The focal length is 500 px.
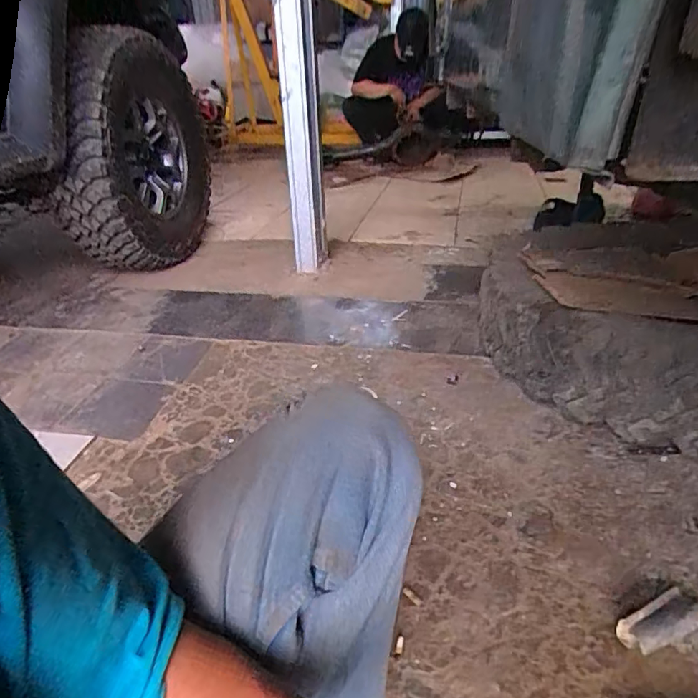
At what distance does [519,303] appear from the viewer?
98.3 cm

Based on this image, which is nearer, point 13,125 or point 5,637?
point 5,637

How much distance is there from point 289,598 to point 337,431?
0.113 metres

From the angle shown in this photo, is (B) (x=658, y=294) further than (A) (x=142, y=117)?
No

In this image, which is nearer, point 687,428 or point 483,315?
point 687,428

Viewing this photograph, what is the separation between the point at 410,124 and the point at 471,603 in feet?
7.475

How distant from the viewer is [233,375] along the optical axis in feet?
3.807

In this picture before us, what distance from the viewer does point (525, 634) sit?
67.1 cm

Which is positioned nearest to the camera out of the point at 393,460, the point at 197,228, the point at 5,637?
the point at 5,637

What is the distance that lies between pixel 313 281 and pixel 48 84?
0.827 metres

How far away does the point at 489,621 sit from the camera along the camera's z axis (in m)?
0.689

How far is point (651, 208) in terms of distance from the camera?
1.212 m

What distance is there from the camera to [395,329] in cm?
132.9

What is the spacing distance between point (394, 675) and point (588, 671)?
0.244 meters

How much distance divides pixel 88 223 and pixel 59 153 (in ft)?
0.620

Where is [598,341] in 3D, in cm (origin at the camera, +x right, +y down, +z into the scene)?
(43.0, -1.3, 86.2)

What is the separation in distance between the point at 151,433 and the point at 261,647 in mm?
746

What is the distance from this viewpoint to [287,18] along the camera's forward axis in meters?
1.265

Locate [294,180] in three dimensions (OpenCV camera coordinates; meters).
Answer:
(-0.158, -0.494, 1.465)

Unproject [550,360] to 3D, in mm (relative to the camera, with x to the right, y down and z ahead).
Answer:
(381, 21, 945)

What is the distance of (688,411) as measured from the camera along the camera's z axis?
796mm

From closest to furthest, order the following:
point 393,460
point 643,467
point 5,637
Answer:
1. point 5,637
2. point 393,460
3. point 643,467

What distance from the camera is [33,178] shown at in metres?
1.202
